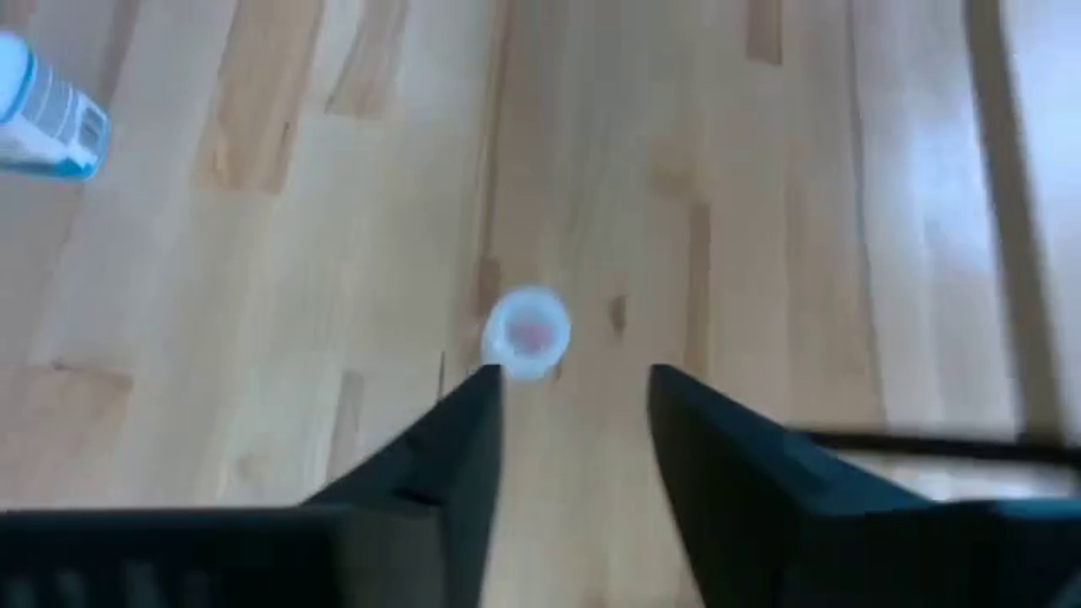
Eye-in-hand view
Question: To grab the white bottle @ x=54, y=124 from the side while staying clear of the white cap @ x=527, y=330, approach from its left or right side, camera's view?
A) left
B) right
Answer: A)

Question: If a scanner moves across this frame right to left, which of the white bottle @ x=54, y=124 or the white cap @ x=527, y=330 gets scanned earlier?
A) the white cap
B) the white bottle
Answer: A)

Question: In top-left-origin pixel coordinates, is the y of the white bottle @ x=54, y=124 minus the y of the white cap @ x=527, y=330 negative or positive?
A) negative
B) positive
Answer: A)

